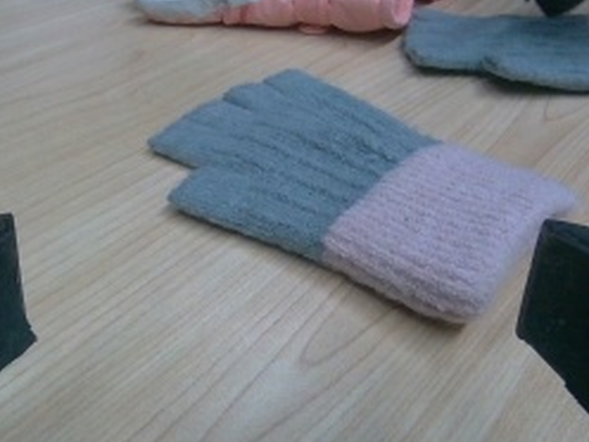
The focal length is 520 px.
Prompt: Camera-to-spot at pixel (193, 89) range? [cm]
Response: 28.1 centimeters

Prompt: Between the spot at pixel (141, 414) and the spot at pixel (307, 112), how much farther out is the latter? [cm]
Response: 10.6 centimeters

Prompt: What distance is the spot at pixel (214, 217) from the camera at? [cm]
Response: 19.0 centimeters

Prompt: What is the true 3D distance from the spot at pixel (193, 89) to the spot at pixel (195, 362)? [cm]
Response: 17.9 centimeters

